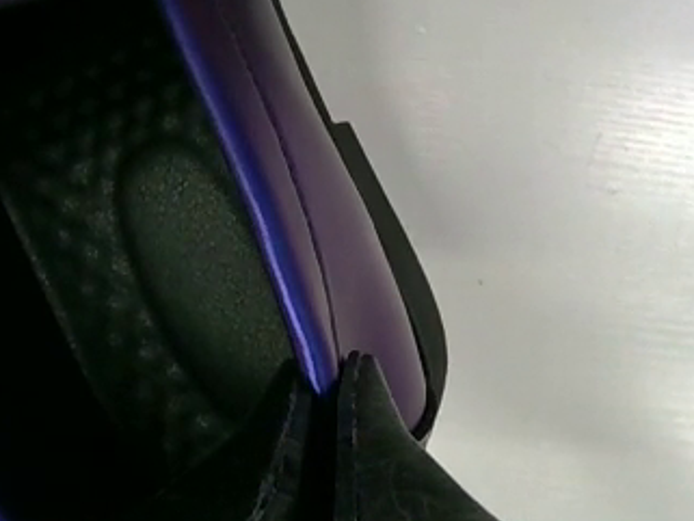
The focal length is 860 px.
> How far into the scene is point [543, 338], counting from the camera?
Close to 14.3 inches.
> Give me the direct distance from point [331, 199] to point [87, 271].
~2.9 inches
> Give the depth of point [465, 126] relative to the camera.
I'd say 14.1 inches.
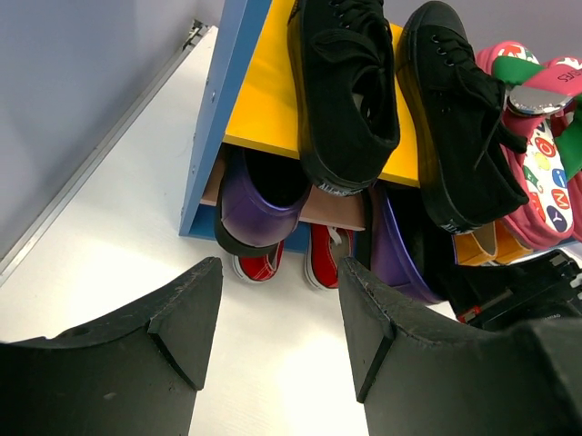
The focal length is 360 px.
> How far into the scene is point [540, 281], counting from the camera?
Close to 10.6 inches.
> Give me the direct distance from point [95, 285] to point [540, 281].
~18.7 inches
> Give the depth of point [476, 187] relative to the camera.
I'd say 11.0 inches.
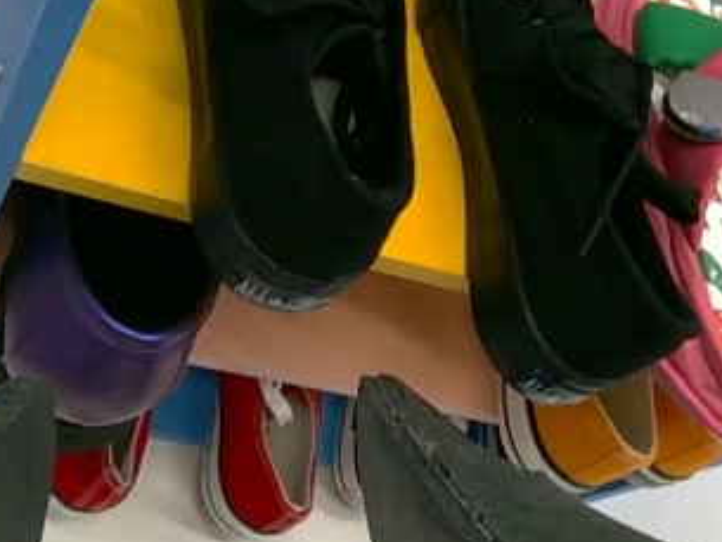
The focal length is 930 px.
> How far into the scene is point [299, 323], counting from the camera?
Close to 19.5 inches.
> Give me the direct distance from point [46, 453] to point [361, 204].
~5.9 inches
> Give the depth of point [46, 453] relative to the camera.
I'd say 5.4 inches.
